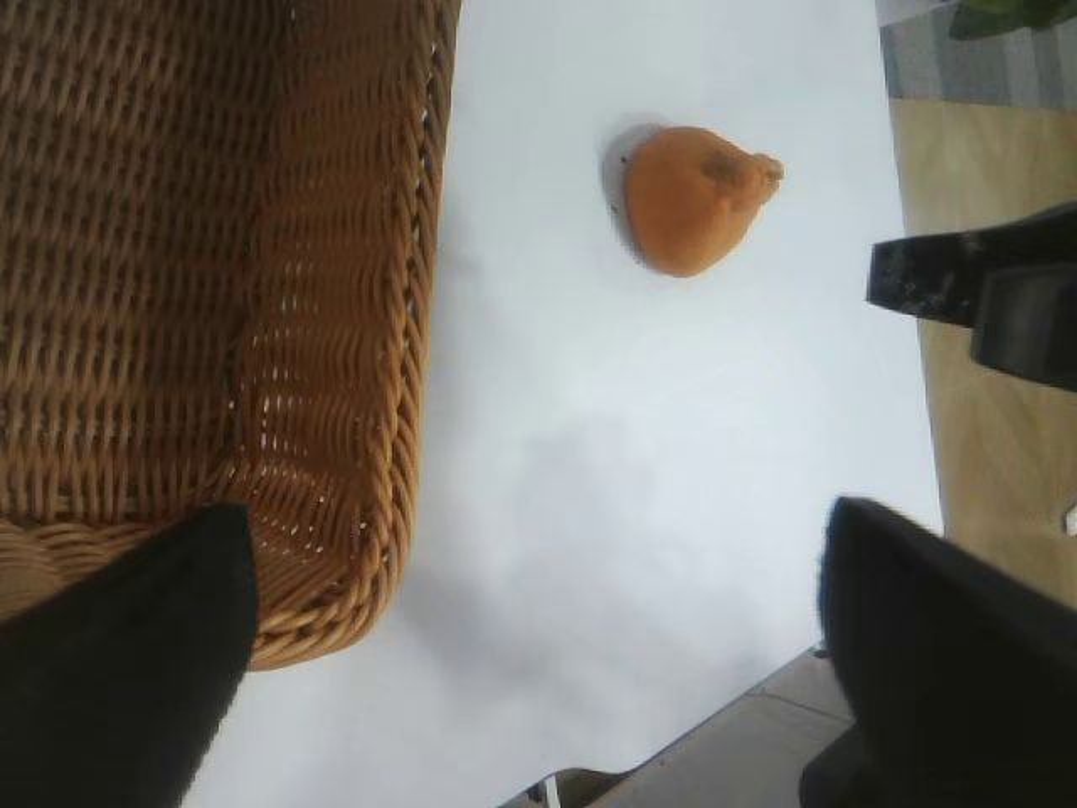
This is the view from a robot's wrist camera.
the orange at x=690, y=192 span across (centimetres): 7.1
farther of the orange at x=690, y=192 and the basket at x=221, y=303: orange
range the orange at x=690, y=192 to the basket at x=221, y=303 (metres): 0.249
